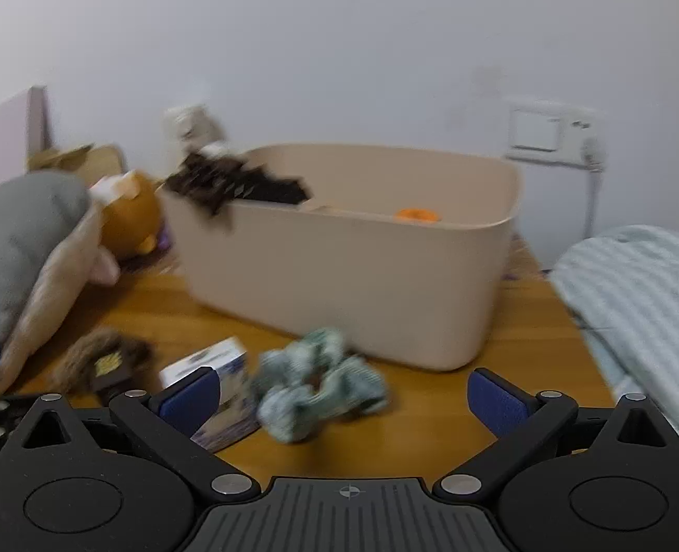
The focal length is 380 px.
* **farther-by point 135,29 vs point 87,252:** 12 cm
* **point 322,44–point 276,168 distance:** 20 cm
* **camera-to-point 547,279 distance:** 38 cm
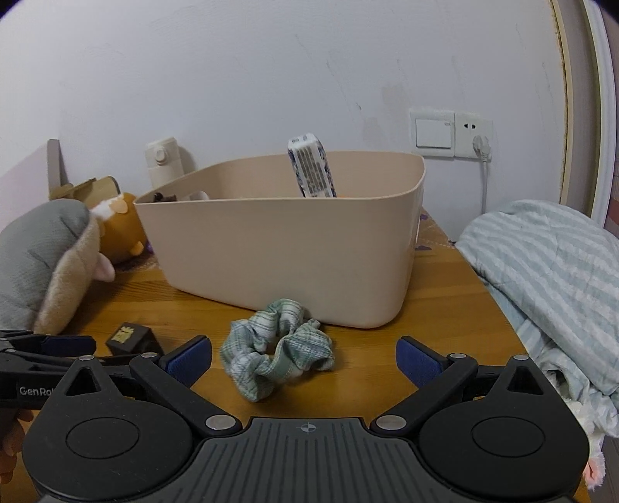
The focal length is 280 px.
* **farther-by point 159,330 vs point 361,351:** 5 cm
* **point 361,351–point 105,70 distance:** 71 cm
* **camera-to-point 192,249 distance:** 26 cm
